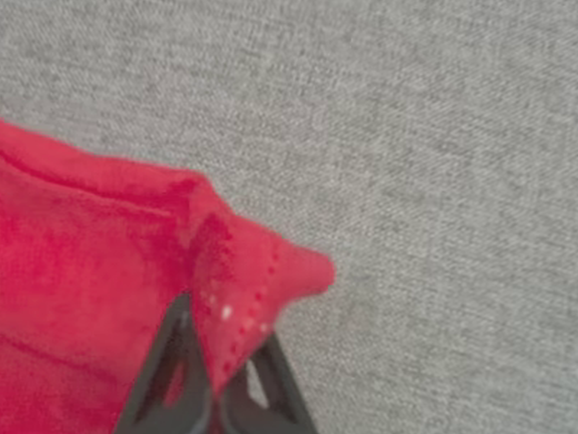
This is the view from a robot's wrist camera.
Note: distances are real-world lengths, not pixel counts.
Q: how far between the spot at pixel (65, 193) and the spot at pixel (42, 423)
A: Close to 0.05 m.
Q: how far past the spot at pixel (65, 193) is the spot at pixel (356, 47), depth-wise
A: 0.02 m.
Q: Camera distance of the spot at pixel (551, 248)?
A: The depth is 0.16 m.
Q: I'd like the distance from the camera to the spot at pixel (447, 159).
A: It's about 0.16 m away.
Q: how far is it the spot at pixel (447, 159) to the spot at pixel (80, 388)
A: roughly 0.09 m
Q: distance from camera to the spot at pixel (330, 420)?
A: 0.14 m.
